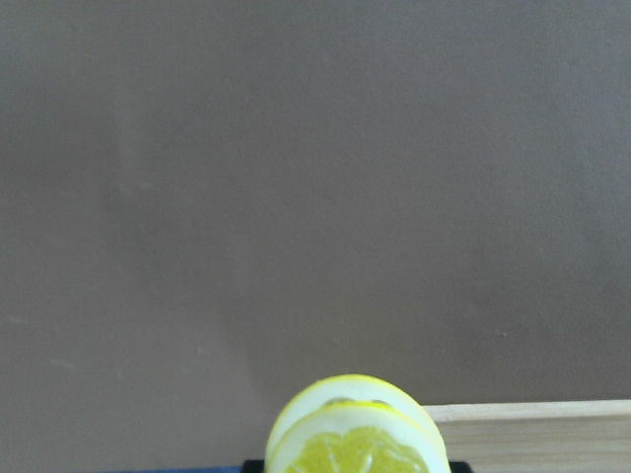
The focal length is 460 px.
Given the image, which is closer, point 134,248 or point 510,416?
point 510,416

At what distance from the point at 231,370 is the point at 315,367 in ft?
0.134

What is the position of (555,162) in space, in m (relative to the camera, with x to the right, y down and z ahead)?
(0.110, -0.034, 0.209)

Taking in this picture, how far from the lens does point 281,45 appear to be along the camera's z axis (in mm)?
228

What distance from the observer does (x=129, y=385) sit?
224 millimetres

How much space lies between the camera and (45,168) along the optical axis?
9.35 inches

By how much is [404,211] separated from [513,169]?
53mm

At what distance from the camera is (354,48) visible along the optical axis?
0.224 m

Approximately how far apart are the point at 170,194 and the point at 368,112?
0.106m

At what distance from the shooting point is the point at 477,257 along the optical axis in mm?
210

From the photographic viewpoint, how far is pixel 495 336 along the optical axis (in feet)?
0.678

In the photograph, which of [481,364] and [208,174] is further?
[208,174]

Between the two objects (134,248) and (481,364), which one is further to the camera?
(134,248)

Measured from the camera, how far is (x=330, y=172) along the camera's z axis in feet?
0.724

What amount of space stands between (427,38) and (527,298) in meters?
0.131

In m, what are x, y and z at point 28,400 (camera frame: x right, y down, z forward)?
(-0.146, 0.084, 0.229)

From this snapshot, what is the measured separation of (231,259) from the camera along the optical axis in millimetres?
223

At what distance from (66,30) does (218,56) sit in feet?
0.283

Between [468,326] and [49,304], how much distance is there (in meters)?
0.207

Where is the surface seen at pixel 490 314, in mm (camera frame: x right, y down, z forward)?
(79, 36, 208)

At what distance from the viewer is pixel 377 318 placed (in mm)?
213
